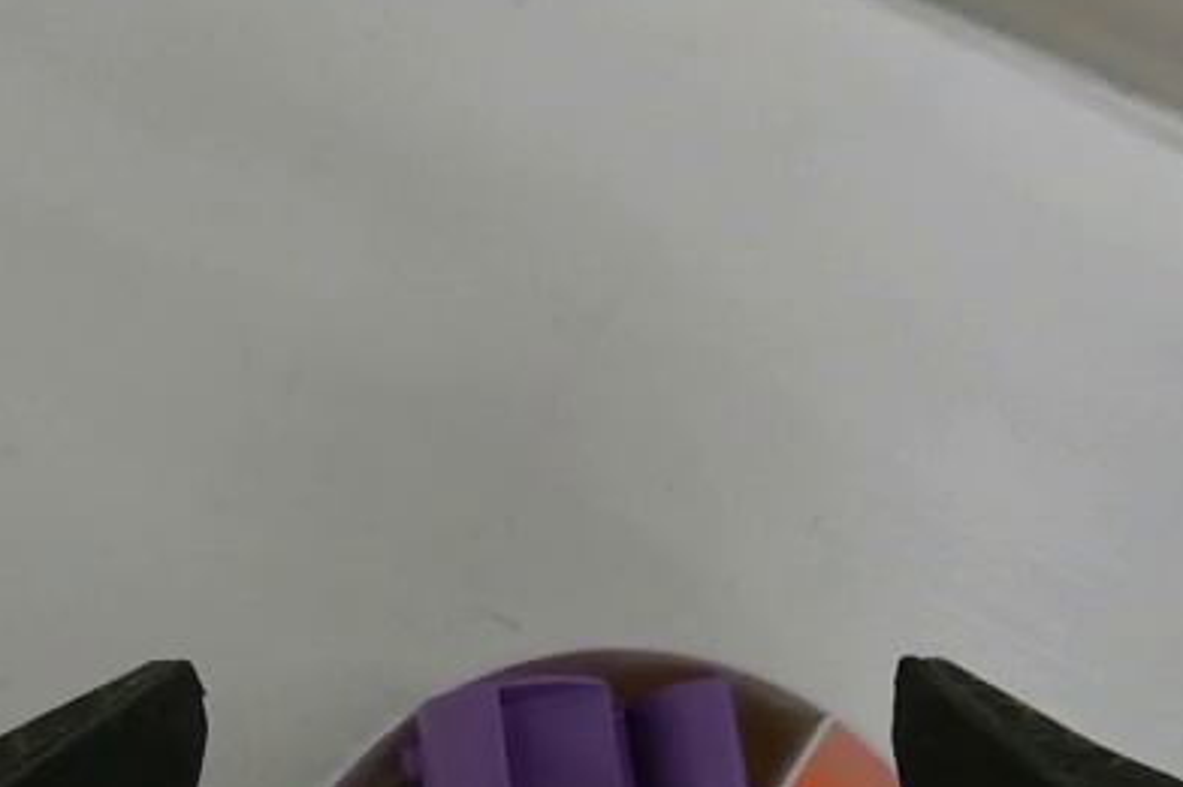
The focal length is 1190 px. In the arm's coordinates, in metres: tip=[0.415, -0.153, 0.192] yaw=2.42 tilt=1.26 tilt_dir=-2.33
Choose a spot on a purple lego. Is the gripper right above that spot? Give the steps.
Purple lego: at (686, 737)
Going straight down, the gripper lands at: (509, 781)
Offset right in the image: about 0.035 m
Offset up in the image: about 0.011 m
Image right, in the arm's axes = (cos(yaw), sin(yaw)) = (cos(2.42), sin(2.42)) = (-0.751, 0.661)
Image up, in the arm's axes = (-sin(yaw), cos(yaw)) = (-0.661, -0.751)
Move = offset right * image right + offset up * image up = 0.035 * (-0.751, 0.661) + 0.011 * (-0.661, -0.751) = (-0.034, 0.015) m
New position = tip + move = (0.415, -0.153) + (-0.034, 0.015) = (0.381, -0.138) m
Length of the move = sqrt((-0.034)^2 + 0.015^2) = 0.037 m
Lined up (within 0.02 m)? 0.037 >= 0.02, so no
